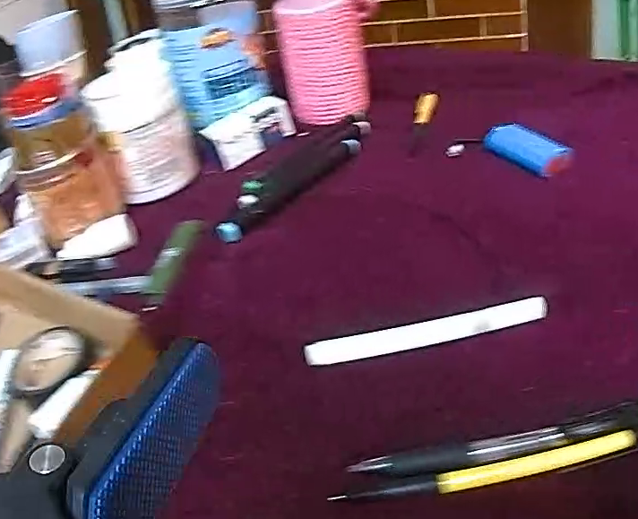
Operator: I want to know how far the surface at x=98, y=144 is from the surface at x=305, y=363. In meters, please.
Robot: 0.258
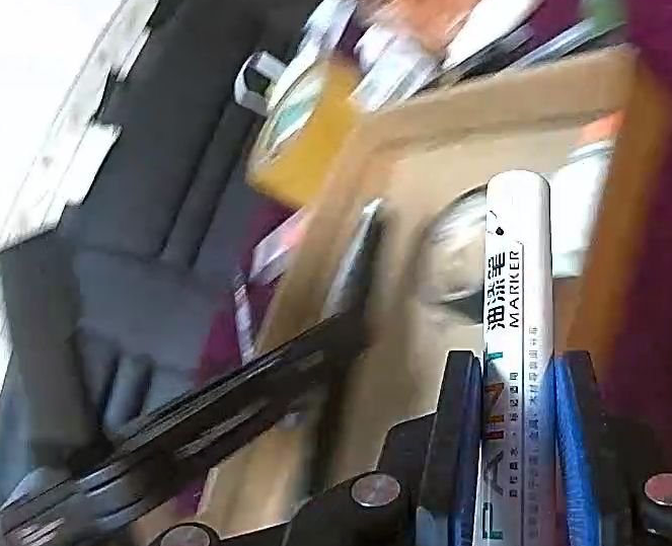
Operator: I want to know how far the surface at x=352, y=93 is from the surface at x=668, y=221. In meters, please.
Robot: 0.256
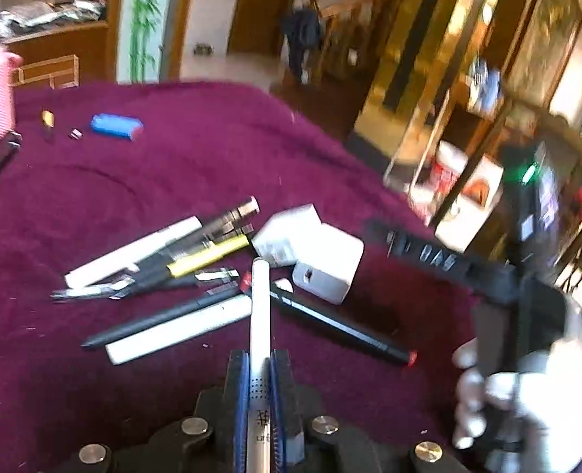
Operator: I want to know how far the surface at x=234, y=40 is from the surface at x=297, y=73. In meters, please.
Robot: 1.902
